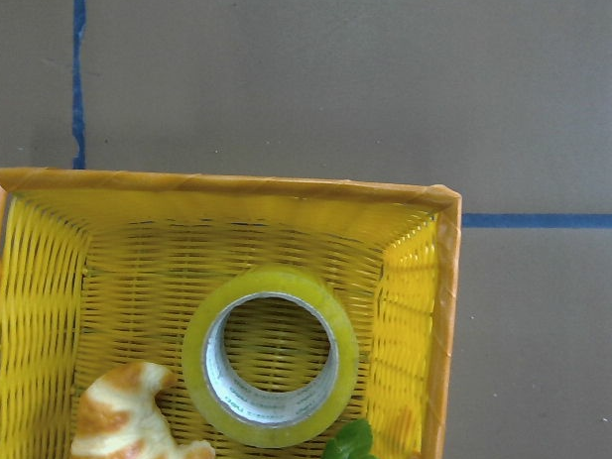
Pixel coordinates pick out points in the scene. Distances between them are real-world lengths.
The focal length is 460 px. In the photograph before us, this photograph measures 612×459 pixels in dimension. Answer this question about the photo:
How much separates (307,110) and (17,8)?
235 mm

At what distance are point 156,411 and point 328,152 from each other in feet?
0.708

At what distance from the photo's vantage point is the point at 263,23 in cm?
33.6

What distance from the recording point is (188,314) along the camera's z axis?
33.4 centimetres

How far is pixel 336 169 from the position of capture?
33.2 centimetres

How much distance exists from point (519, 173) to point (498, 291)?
0.280 ft

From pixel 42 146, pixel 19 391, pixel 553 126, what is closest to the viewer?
pixel 19 391

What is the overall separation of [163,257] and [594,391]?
0.322 meters

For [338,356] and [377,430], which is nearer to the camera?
[338,356]

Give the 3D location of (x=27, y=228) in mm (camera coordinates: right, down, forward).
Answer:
(-177, -1, 292)

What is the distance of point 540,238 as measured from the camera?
324 mm

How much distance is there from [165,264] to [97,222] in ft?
0.176

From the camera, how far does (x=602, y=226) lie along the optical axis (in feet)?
1.053

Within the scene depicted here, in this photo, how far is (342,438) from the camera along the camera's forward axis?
0.315 metres

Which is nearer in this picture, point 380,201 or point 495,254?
point 380,201

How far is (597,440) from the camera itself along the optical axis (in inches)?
12.65

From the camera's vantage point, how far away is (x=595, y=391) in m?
0.321

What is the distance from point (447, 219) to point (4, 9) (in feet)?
1.181

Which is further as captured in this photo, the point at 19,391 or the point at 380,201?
the point at 19,391

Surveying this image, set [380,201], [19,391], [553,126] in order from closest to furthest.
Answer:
1. [380,201]
2. [19,391]
3. [553,126]

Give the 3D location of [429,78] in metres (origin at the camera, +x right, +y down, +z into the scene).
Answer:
(0.089, -0.108, 0.328)

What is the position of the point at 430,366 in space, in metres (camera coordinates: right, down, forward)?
(0.073, 0.081, 0.269)

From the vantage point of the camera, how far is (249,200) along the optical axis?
0.282 meters
